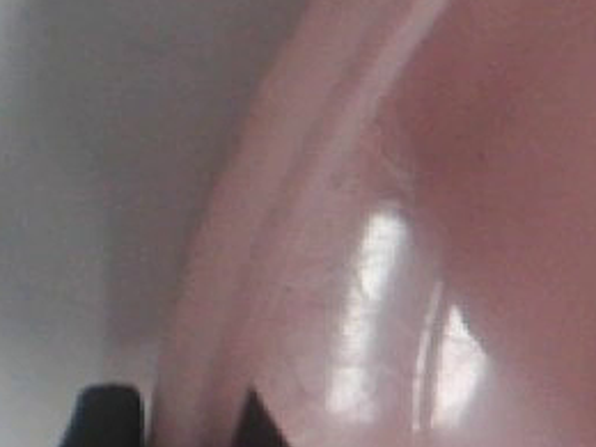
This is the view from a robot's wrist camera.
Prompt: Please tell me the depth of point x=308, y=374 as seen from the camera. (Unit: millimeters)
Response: Maybe 129 mm.

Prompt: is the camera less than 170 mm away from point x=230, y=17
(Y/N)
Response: Y

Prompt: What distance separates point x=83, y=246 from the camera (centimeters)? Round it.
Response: 13 cm, roughly.

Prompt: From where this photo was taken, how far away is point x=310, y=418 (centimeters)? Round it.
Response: The depth is 13 cm.

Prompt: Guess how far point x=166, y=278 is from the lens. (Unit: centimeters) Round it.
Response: Point x=166, y=278 sits about 14 cm away.

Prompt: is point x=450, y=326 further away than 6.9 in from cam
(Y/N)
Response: N

